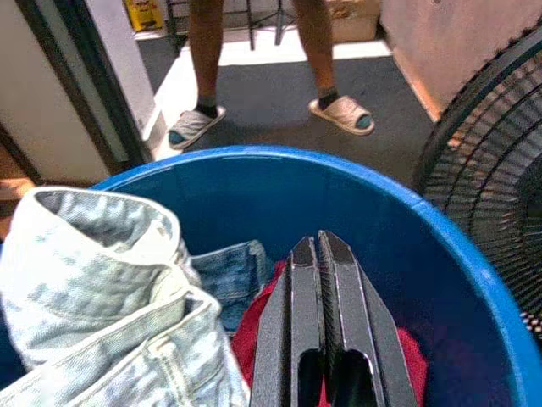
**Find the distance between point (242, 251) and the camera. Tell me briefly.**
Estimated at 299 mm.

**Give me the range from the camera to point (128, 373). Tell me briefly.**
Estimated at 177 mm.

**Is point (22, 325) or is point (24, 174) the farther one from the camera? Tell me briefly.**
Point (24, 174) is the more distant one.

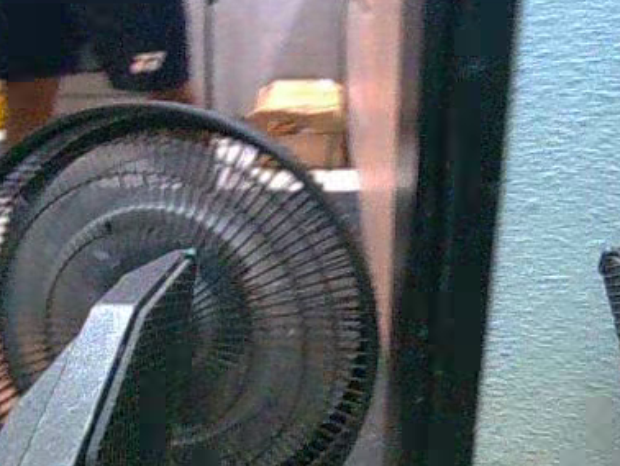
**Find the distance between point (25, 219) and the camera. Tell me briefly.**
Estimated at 502 mm.

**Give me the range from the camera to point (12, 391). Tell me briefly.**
Estimated at 527 mm.

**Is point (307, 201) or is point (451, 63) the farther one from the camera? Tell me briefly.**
Point (307, 201) is the more distant one.

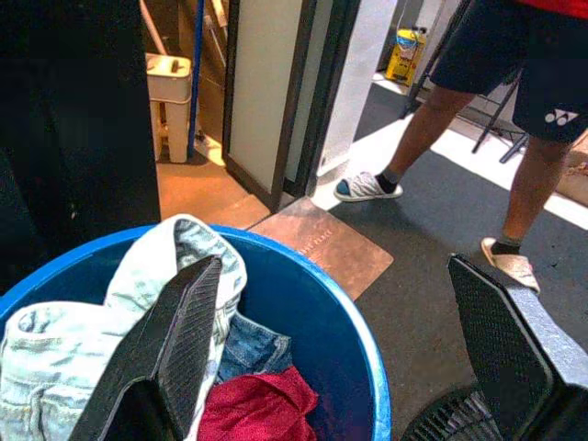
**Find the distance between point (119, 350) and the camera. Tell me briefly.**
Estimated at 74 mm.

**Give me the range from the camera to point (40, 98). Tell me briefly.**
Estimated at 296 mm.

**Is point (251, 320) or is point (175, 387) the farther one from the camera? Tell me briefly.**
Point (251, 320) is the more distant one.

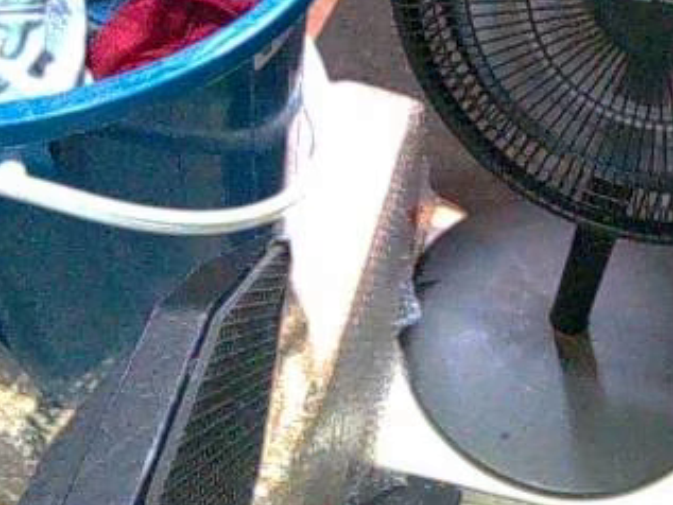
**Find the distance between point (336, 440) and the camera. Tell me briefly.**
Estimated at 669 mm.

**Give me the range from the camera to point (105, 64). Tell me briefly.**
Estimated at 555 mm.

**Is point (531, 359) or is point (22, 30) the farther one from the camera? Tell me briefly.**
Point (531, 359) is the more distant one.

